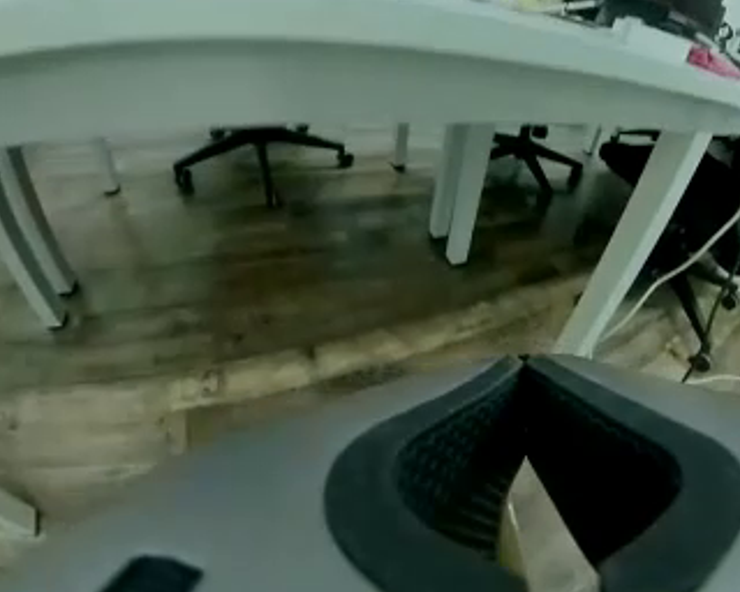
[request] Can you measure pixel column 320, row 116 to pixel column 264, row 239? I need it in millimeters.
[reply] 1000
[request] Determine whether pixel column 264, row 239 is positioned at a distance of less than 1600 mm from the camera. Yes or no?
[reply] yes
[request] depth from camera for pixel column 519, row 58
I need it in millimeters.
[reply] 144
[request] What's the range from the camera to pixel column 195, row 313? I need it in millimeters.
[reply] 946
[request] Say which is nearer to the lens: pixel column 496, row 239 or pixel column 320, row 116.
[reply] pixel column 320, row 116
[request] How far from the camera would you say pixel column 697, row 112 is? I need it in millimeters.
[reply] 216
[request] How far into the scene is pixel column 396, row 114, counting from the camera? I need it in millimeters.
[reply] 185
